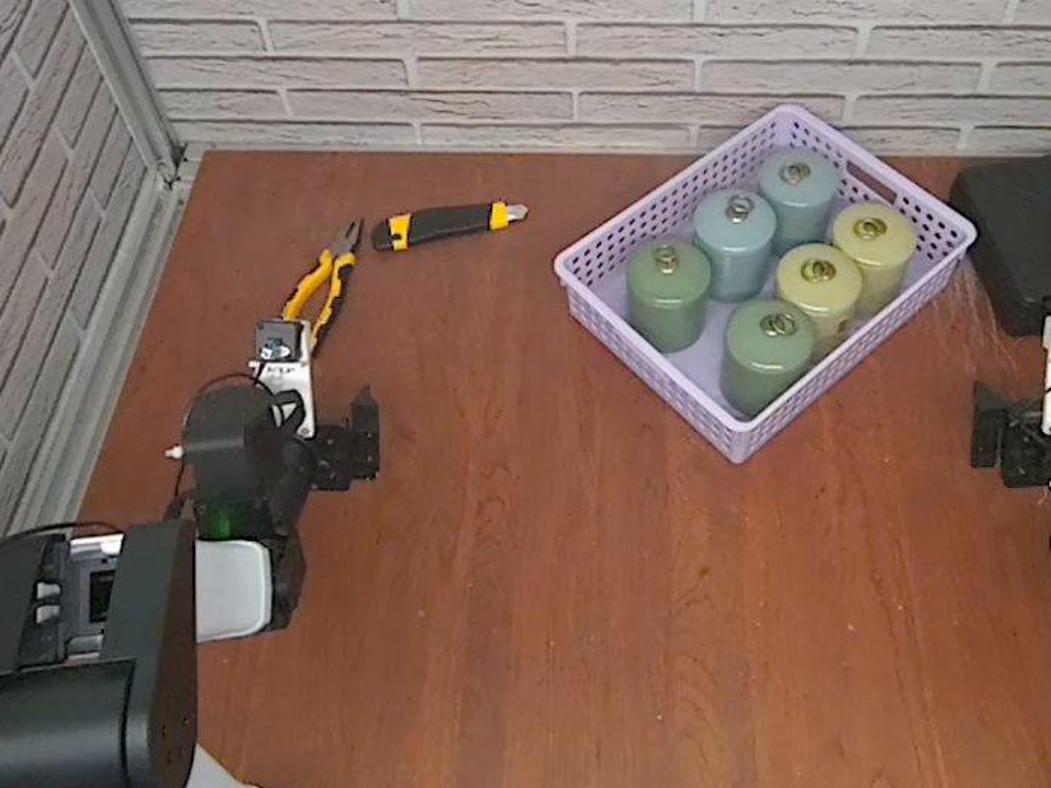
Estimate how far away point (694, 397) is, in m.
0.937
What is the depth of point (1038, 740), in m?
0.845
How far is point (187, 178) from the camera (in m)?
1.223
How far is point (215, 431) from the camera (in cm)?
73.3
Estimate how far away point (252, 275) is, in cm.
112.1
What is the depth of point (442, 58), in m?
1.169
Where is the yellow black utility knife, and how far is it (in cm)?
(435, 220), 115.4 cm
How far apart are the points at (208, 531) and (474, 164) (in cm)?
57.4
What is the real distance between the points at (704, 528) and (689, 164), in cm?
36.5
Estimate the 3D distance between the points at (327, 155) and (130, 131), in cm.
21.0
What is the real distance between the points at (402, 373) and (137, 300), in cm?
30.6
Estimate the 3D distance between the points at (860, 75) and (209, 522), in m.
0.793
